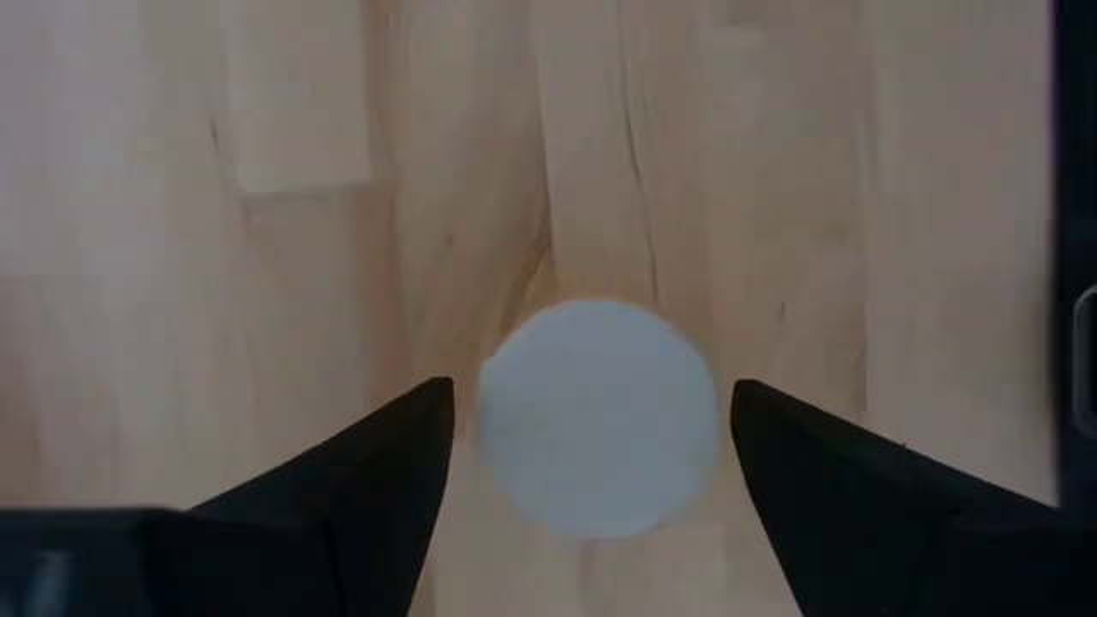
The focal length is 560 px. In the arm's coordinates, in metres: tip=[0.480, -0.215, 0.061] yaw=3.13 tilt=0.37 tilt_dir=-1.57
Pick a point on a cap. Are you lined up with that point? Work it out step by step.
Cap: pixel (595, 417)
Spot straight below the gripper: (603, 410)
Gap right in the picture ~ -0.002 m
Gap up in the picture ~ -0.001 m
Picture right, in the arm's axes = (cos(yaw), sin(yaw)) = (cos(3.13), sin(3.13)) = (-1.000, 0.012)
Picture up, in the arm's axes = (-sin(yaw), cos(yaw)) = (-0.012, -1.000)
Move = gap right * picture right + gap up * picture up = -0.002 * (-1.000, 0.012) + (-0.001) * (-0.012, -1.000) = (0.002, 0.001) m
New position = tip + move = (0.480, -0.215) + (0.002, 0.001) = (0.482, -0.214) m
Distance to move = sqrt(0.002**2 + 0.001**2) = 0.002 m
Lined up (within 0.02 m)? 0.002 < 0.02, so yes
